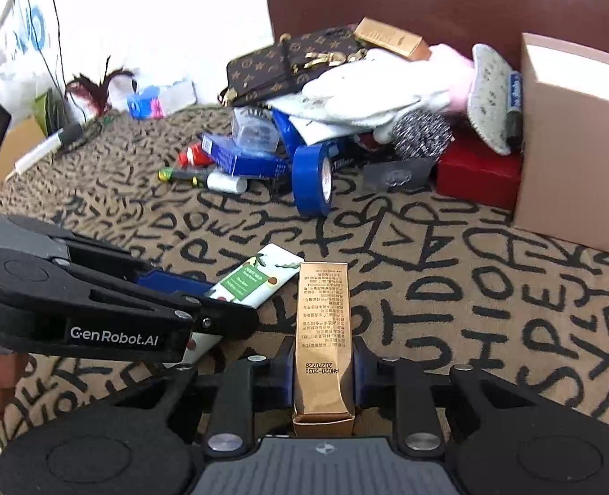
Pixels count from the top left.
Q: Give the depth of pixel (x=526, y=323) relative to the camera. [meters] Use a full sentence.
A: From where the picture was taken, pixel (x=526, y=323) is about 0.161 m away.
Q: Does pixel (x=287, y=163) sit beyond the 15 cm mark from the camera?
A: yes
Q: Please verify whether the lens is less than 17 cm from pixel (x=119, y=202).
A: no
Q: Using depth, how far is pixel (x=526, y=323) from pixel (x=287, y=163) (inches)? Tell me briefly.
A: Straight-line distance, pixel (x=526, y=323) to pixel (x=287, y=163): 9.7 in.
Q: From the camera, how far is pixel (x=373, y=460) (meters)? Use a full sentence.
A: From where the picture was taken, pixel (x=373, y=460) is about 0.050 m away.
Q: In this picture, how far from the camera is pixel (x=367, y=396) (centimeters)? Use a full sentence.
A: The distance from the camera to pixel (x=367, y=396) is 9.2 cm.
